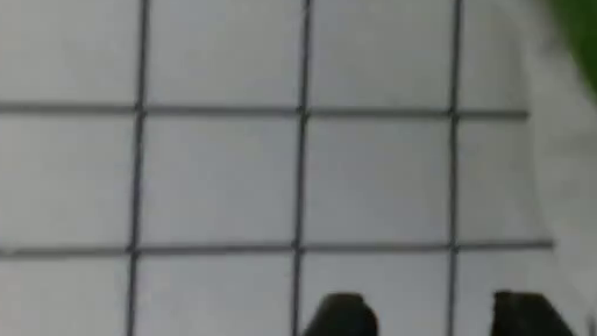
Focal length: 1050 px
Q: From the camera, how far is the spot at (9, 137)? Answer in metres.
A: That's 0.307 m.
Q: Please tell me the depth of the spot at (483, 118) as seen from the camera. Answer in metres.
A: Estimated at 0.317 m.
Q: depth of the spot at (405, 185)
Answer in metres.
A: About 0.316 m from the camera.
Q: Could you work out the distance between the spot at (108, 21) and the spot at (365, 84)? Answer in metres.
A: Around 0.076 m.
Q: How far is the spot at (502, 113) from me, looking through this camera? Answer in metres.
A: It's 0.318 m away.
Q: Judge whether the spot at (365, 84) lies more than 0.2 m away from the camera. True or false?
A: true
Q: Give me the range from the camera to the spot at (307, 136). Answer in metres.
A: Estimated at 0.314 m.
Q: What's the distance from my viewpoint to the spot at (108, 21)? Answer in metres.
A: Roughly 0.308 m.
